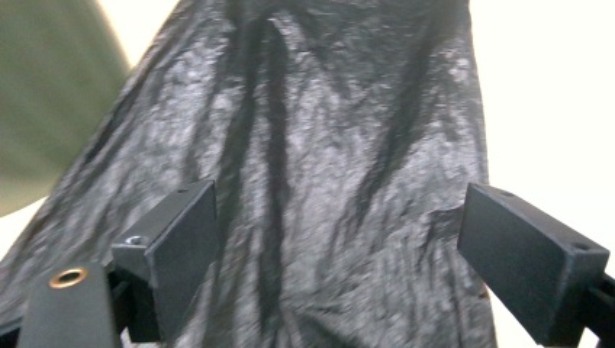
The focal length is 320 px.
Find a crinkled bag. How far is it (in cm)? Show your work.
Location: (312, 167)
Edge pixels: (65, 174), (486, 174)
Size in the image = 486 - 65 = 421 px
Actual size ≈ 23.0 cm
Distance = focal length × actual size / size in the image = 320 × 23.0 / 421 = 17.5 cm
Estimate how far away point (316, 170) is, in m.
0.17
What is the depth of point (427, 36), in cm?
22.5
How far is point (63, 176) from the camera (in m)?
0.17
